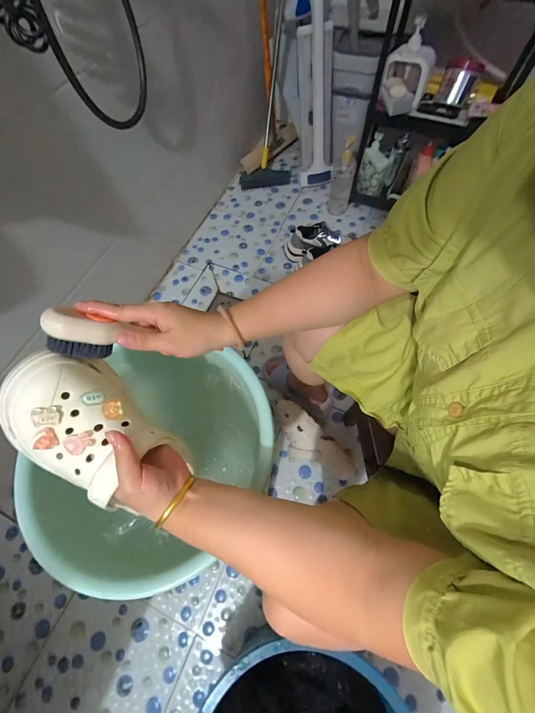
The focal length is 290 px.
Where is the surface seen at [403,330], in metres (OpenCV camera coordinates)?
(0.180, -0.034, 0.377)

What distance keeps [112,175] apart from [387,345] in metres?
0.807

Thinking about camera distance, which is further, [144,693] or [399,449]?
[144,693]

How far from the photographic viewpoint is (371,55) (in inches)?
40.33

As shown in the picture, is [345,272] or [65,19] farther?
[65,19]

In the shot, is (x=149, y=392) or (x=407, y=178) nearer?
(x=149, y=392)

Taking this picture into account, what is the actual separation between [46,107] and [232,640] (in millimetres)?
1148

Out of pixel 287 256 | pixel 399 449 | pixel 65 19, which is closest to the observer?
pixel 399 449

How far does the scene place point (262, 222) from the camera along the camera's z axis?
1.084 meters

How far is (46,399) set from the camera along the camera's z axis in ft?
0.845

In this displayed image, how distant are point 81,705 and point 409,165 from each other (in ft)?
5.580

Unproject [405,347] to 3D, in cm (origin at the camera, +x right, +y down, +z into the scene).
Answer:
(18.4, -1.2, 38.2)

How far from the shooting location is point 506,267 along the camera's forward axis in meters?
0.198

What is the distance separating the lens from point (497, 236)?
0.651 ft

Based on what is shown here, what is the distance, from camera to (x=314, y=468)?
73.9cm

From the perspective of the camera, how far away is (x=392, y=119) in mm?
845

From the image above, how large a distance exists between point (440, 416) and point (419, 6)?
1041 mm

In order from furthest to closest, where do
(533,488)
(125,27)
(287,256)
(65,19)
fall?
(287,256)
(125,27)
(65,19)
(533,488)

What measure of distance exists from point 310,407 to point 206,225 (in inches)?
30.68

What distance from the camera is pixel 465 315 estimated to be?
0.747 feet

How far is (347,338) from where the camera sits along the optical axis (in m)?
0.380

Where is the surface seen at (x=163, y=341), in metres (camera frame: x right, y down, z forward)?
(-0.107, -0.015, 0.293)

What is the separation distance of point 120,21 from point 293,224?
25.97 inches
